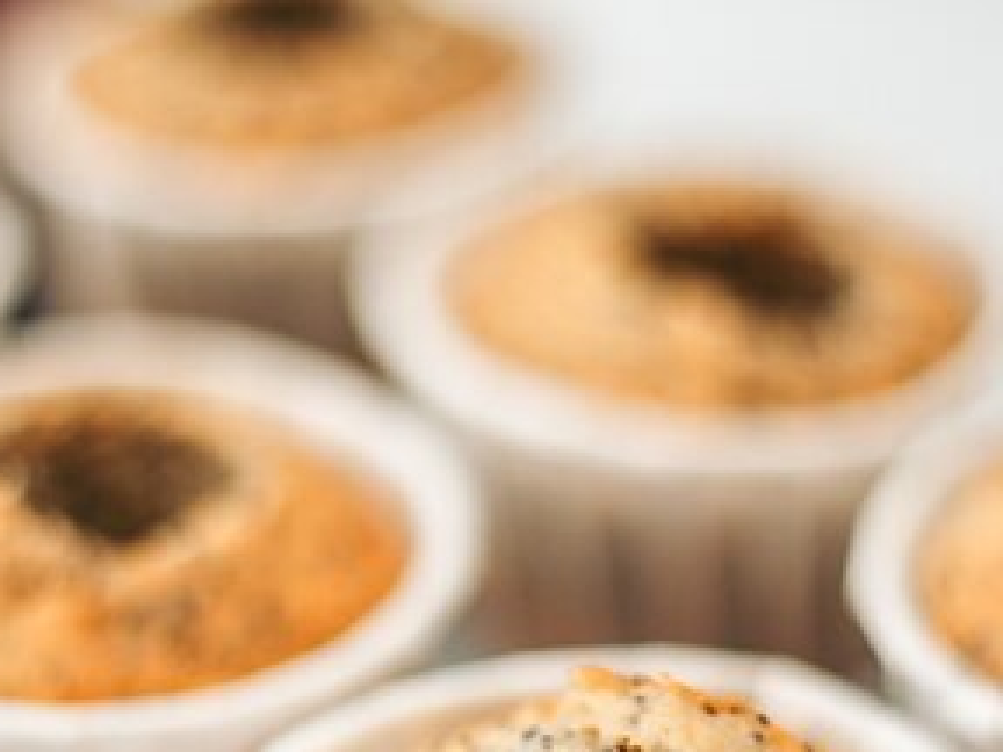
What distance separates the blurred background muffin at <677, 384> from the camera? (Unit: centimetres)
37.6 centimetres, roughly.
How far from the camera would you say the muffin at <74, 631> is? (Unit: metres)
Close to 0.330 metres.
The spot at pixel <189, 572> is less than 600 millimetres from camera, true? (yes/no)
yes
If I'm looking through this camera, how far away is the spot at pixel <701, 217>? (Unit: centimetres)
Looks like 40.5 centimetres.
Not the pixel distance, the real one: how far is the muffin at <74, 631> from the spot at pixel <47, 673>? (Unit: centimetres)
It's about 0.5 centimetres.
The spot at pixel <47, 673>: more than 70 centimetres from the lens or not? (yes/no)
no
